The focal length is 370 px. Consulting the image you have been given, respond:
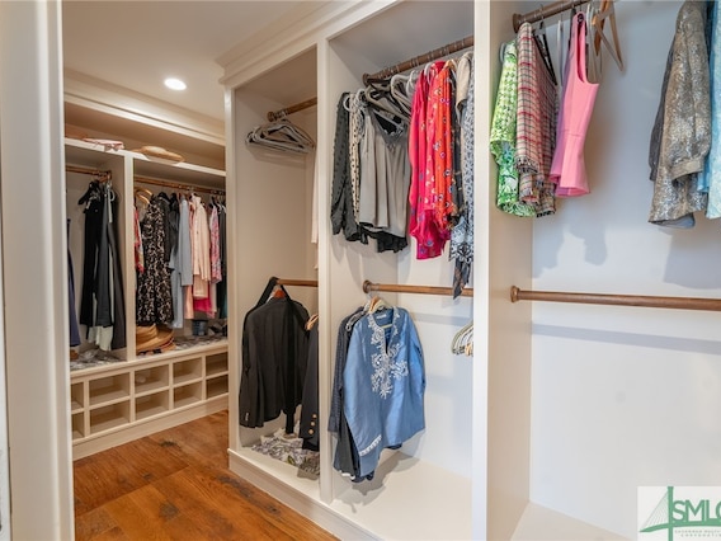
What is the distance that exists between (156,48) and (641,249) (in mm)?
2433

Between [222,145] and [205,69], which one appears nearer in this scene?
[205,69]

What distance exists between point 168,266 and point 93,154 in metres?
0.85

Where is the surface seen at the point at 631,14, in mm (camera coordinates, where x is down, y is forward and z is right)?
(-925, 1340, 980)

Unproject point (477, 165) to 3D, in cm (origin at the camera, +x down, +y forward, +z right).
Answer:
(-32, 114, 36)

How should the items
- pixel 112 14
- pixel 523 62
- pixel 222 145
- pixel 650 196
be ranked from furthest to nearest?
pixel 222 145 → pixel 112 14 → pixel 650 196 → pixel 523 62

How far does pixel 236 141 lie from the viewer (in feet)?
6.82

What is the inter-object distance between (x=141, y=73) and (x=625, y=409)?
2.97 meters

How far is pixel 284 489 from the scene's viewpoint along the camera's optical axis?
184 centimetres

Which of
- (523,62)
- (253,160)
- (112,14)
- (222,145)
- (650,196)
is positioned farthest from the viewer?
(222,145)

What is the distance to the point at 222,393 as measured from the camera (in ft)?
10.1

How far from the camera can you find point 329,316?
1656 millimetres

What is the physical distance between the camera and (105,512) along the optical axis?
5.83ft

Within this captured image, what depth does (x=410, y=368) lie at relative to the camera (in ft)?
5.70

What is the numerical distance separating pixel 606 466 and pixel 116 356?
112 inches

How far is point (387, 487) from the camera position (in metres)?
1.80

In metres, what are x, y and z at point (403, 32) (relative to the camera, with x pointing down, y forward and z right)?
(-1.02, 1.60, 0.18)

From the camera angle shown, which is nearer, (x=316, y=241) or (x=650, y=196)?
(x=650, y=196)

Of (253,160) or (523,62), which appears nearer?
(523,62)

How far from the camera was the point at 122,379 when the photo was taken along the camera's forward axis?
2607 millimetres

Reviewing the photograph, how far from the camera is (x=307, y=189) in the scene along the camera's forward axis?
8.22 feet

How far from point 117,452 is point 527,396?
243 cm

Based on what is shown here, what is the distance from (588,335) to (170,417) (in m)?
2.68
